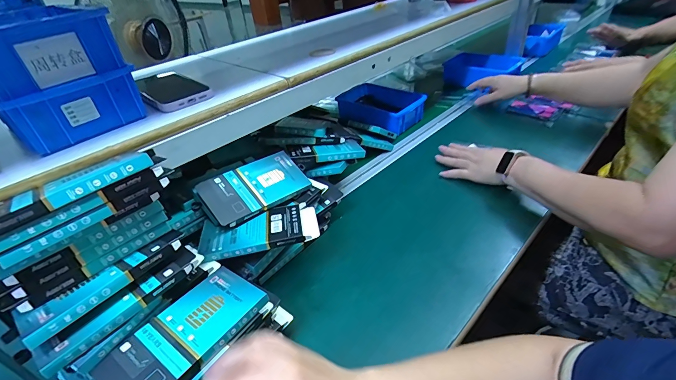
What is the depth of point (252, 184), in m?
0.49
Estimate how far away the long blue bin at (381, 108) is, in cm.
88.5
